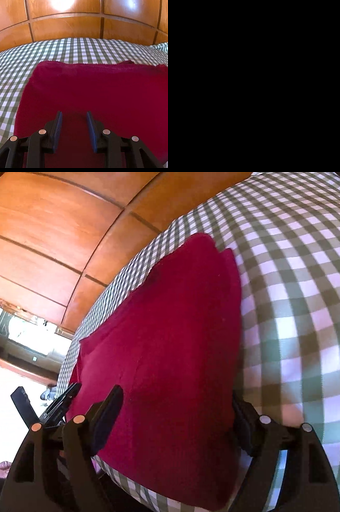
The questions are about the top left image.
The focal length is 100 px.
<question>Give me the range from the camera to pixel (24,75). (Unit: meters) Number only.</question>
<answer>0.241</answer>
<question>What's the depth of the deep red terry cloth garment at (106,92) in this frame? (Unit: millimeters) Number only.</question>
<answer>194</answer>
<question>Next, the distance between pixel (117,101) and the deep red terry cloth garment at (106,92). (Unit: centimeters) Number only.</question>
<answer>3.1</answer>
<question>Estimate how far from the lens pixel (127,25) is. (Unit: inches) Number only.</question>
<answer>17.2</answer>
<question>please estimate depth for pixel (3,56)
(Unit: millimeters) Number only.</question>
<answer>354</answer>
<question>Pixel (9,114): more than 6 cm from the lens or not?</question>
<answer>Yes</answer>
